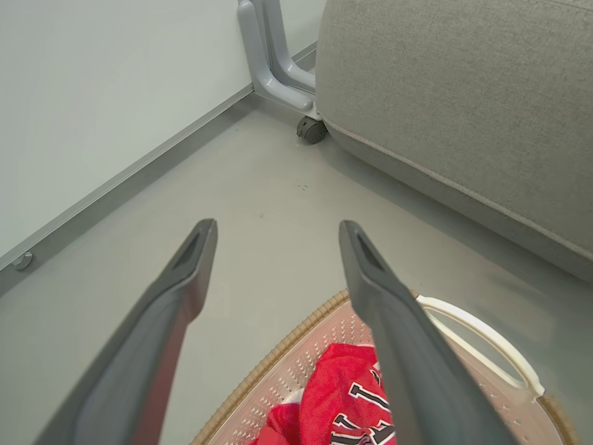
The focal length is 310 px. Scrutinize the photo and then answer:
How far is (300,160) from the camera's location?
0.601 metres

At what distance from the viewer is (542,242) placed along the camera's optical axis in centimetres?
38.1

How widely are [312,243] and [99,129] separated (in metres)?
0.384

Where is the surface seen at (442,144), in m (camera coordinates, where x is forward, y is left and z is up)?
(0.372, -0.172, 0.093)

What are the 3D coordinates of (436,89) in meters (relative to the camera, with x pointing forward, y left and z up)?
(0.335, -0.150, 0.143)

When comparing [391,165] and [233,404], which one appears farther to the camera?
[391,165]

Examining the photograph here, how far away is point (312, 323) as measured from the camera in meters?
0.285

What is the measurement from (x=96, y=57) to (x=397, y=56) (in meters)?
0.400

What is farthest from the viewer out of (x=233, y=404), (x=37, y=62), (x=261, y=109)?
(x=261, y=109)

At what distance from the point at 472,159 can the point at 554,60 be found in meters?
0.119

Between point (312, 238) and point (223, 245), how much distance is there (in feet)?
0.478

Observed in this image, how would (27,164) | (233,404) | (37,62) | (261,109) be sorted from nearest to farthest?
(233,404)
(37,62)
(27,164)
(261,109)

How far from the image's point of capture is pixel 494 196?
37.4 centimetres

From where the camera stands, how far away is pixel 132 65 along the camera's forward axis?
0.439 metres

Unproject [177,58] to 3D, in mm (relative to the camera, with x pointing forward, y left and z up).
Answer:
(488, 198, 277)

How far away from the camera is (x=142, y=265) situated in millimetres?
488

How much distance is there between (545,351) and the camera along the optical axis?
0.389 meters

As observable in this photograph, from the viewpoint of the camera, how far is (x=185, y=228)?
523mm

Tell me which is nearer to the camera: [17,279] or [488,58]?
[488,58]

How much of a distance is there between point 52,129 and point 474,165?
55.7 centimetres

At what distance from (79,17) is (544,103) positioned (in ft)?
1.743

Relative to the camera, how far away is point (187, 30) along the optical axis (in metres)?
0.476
